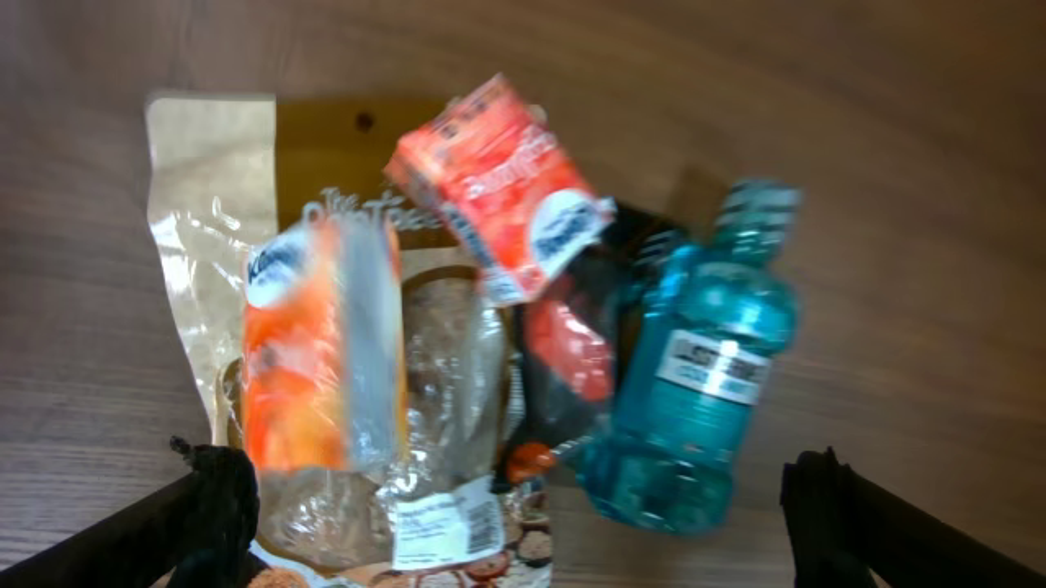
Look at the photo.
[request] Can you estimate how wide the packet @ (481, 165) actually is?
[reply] 71 mm
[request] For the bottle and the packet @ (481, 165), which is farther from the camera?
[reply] the bottle
